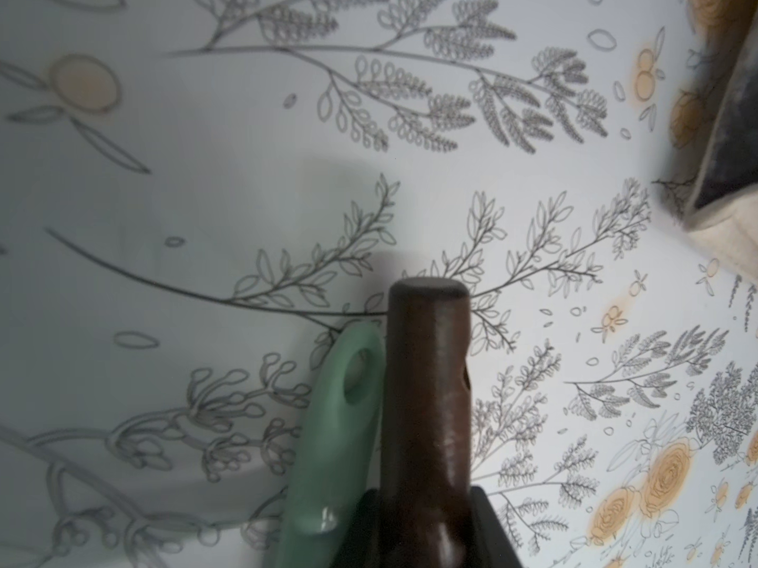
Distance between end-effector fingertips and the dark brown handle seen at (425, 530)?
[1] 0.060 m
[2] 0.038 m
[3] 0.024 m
3
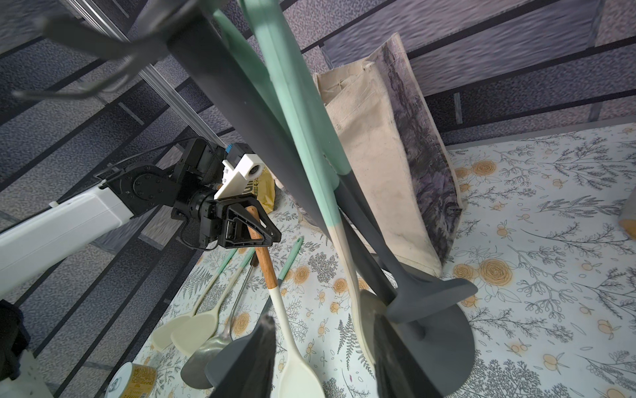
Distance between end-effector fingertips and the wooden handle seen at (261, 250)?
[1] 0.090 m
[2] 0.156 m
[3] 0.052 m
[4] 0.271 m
4
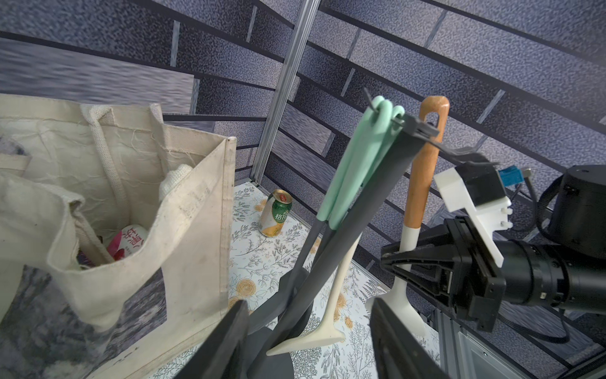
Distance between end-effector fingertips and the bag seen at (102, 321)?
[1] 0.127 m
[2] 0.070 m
1
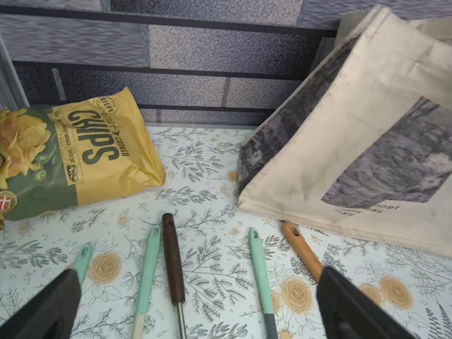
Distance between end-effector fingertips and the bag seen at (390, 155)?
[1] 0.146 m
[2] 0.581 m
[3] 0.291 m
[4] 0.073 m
3
